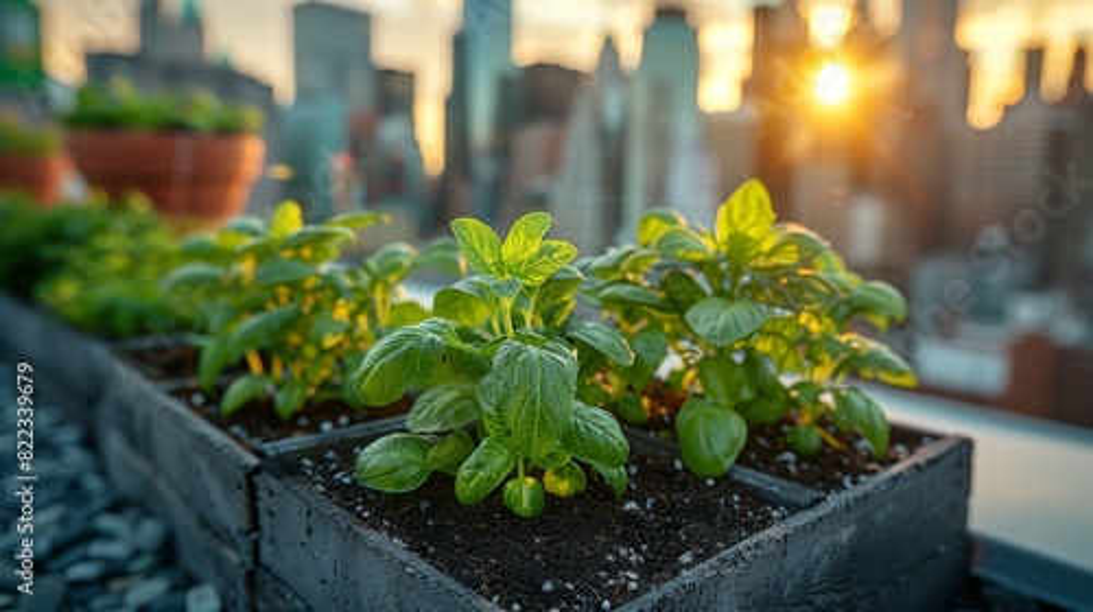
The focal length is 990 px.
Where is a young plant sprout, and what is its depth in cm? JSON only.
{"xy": [497, 379], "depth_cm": 54.5}
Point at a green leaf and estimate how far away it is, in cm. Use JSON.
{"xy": [534, 394], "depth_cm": 52.9}
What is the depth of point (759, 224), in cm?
69.8
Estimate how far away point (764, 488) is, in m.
0.650
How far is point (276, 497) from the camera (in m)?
0.654
